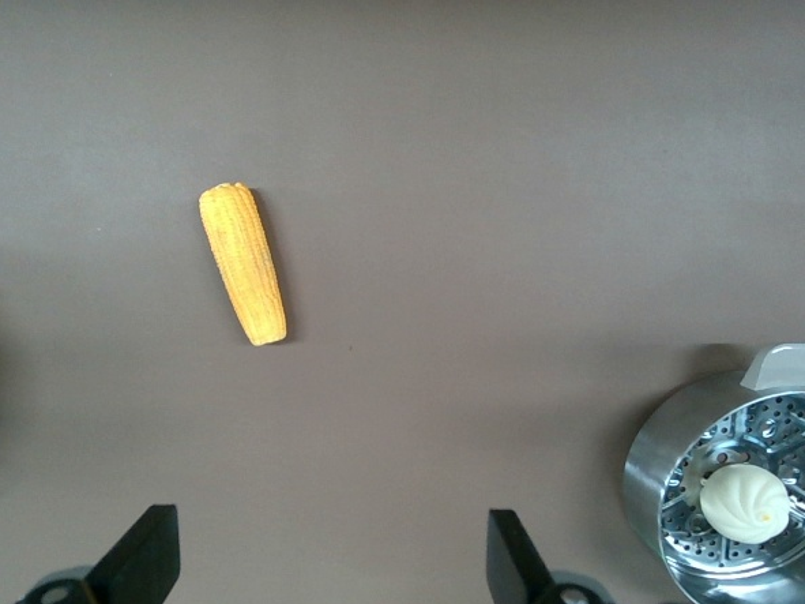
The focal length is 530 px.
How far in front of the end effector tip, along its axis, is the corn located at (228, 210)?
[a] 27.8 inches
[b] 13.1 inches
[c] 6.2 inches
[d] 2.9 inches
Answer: [b] 13.1 inches
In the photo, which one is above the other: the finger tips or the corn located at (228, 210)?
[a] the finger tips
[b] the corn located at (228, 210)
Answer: [b] the corn located at (228, 210)
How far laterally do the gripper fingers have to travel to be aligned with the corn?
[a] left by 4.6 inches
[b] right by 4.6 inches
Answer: [a] left by 4.6 inches
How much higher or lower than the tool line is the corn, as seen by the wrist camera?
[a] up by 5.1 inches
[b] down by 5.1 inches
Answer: [a] up by 5.1 inches
